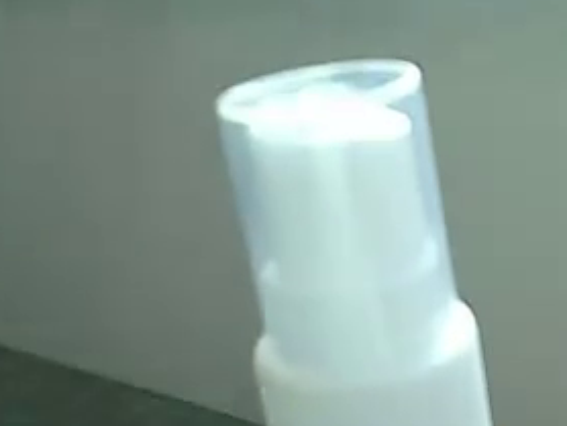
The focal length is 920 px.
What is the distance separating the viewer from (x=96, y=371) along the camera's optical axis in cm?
56.0

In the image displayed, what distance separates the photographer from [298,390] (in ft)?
0.322

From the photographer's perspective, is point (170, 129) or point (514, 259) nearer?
point (514, 259)

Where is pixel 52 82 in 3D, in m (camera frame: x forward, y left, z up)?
(0.530, 0.119, 0.067)

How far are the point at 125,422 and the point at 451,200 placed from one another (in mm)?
216

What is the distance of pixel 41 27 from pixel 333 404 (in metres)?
0.463

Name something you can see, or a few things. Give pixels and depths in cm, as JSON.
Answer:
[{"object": "capped bottle", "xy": [357, 345], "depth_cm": 9.4}]

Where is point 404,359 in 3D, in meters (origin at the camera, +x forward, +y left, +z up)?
(0.095, -0.012, -0.015)

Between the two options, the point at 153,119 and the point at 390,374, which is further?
the point at 153,119

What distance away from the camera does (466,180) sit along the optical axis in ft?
1.330

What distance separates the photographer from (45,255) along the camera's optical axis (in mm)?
563

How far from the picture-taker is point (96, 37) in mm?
505

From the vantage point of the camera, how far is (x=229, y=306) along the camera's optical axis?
1.603 ft

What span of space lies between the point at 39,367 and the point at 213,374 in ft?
0.438

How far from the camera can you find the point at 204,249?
49.2 centimetres

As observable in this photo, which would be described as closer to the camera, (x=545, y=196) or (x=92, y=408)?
(x=545, y=196)

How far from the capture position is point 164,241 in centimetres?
50.8

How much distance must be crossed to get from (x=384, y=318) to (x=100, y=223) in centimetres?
45.2
